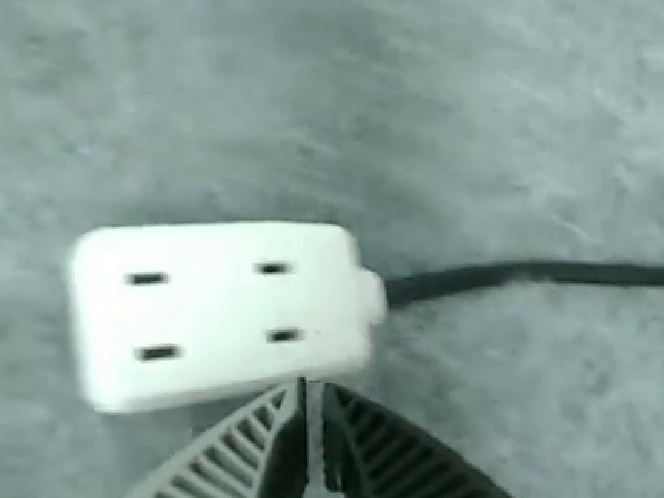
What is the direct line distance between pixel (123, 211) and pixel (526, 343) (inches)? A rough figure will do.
3 inches
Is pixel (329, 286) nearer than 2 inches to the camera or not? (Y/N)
N
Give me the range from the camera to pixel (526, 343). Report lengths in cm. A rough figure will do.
14 centimetres
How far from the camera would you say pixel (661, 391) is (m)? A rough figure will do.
0.15 metres
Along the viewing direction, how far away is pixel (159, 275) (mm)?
110 millimetres
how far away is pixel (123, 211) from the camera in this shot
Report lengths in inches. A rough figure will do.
5 inches
